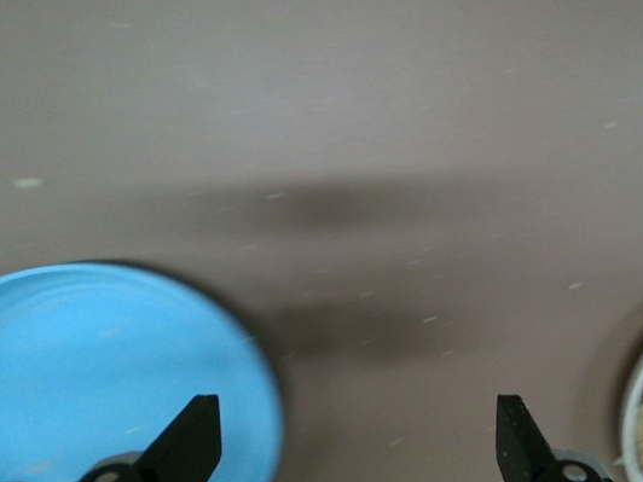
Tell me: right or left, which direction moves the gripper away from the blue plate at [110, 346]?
right
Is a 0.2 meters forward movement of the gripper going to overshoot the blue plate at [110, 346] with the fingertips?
yep
